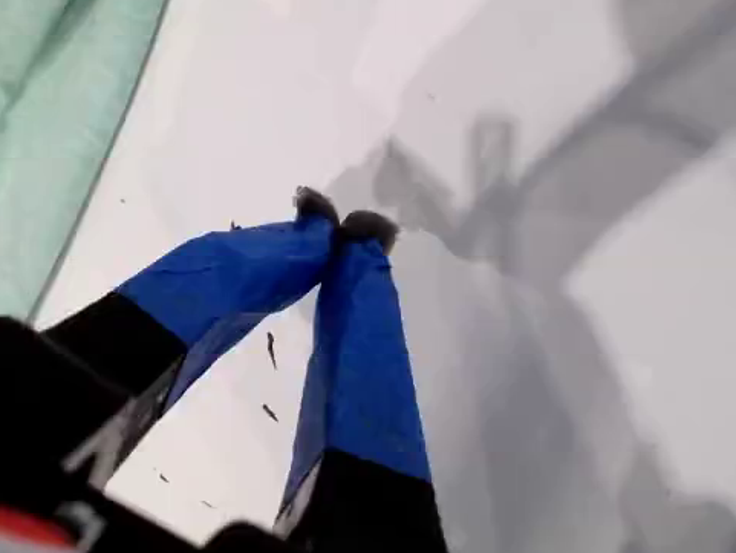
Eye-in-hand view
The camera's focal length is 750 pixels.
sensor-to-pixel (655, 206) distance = 16.3 centimetres
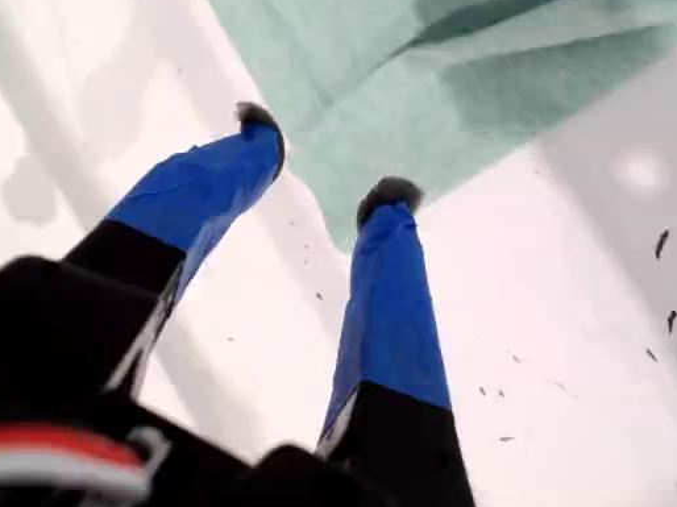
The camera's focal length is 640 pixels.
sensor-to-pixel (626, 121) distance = 23.6 centimetres
